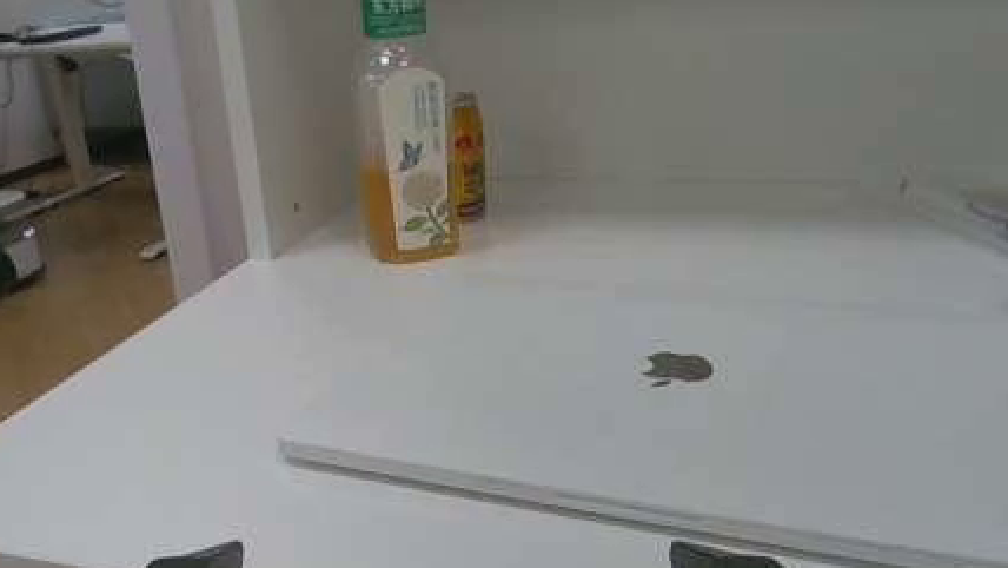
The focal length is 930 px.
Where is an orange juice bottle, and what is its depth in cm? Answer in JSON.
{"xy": [399, 93], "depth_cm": 58.6}
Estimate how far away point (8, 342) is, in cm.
262.4
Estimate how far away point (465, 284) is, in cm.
56.0
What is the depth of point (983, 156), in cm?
69.6
